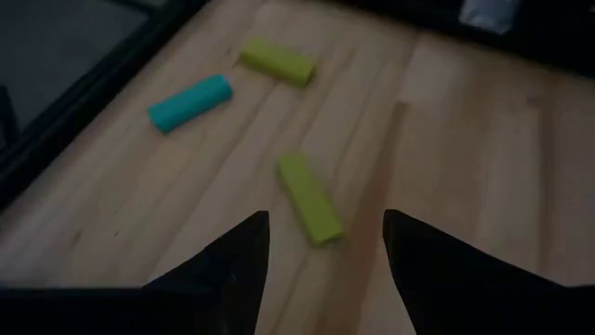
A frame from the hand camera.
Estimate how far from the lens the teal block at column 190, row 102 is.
about 269 mm
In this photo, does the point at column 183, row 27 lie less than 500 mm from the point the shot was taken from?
yes
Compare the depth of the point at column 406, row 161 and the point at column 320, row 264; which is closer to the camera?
the point at column 320, row 264
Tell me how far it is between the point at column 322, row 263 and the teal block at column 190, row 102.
about 179 mm
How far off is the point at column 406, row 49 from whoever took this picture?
about 328 mm
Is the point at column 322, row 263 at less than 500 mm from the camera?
yes
